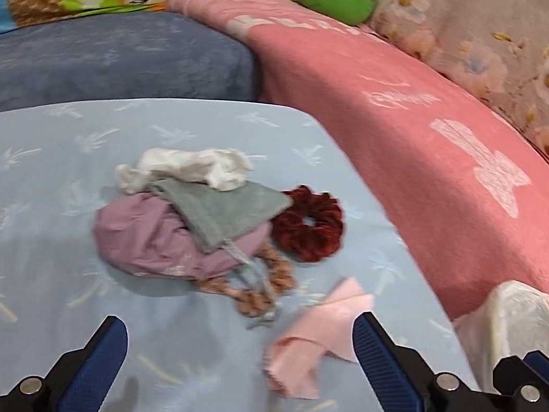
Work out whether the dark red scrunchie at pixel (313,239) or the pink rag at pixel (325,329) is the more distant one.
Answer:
the dark red scrunchie
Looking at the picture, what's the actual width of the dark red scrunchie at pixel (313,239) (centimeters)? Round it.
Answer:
6 cm
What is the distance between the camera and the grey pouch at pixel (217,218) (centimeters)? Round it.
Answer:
23 cm
